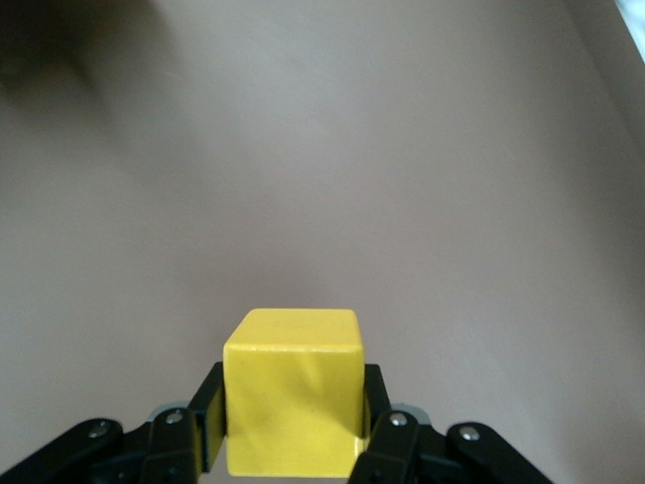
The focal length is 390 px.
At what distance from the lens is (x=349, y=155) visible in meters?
0.39

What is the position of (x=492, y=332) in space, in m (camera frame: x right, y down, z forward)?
(0.179, 0.095, 0.416)

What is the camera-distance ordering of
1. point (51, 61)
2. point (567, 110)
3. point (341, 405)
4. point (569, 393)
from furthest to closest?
point (569, 393)
point (567, 110)
point (51, 61)
point (341, 405)

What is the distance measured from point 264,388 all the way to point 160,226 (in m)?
0.29

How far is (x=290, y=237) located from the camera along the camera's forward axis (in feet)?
1.30

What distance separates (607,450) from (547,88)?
405 millimetres

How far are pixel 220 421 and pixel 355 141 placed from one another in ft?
1.00

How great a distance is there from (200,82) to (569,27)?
0.37m

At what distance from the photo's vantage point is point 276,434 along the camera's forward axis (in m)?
0.14

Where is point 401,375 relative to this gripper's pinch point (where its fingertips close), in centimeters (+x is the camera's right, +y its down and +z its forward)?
(9.3, 8.2, 25.4)

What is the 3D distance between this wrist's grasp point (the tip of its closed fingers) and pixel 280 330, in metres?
0.03

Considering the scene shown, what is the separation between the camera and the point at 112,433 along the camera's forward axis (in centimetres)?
10.8

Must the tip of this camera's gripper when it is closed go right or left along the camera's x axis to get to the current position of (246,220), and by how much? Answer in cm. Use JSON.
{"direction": "left", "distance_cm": 6.8}

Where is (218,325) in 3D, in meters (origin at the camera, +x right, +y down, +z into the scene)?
(-0.110, 0.084, 0.403)

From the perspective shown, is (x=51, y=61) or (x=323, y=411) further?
(x=51, y=61)

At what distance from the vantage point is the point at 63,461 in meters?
0.10

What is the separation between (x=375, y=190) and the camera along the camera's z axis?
393mm

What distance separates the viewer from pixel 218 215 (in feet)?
1.28

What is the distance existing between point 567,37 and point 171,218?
43.3 centimetres

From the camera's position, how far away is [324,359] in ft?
0.46

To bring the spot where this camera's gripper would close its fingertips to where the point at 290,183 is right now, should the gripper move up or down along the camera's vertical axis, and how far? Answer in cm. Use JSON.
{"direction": "up", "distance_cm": 12.0}

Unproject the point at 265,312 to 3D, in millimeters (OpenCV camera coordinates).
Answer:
(-29, 33, 187)

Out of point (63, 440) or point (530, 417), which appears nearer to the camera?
point (63, 440)

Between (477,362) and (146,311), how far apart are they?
0.35 meters

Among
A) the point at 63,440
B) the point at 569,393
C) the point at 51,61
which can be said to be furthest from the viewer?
the point at 569,393

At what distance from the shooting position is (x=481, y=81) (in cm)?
38.5

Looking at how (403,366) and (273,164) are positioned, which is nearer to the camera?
(273,164)
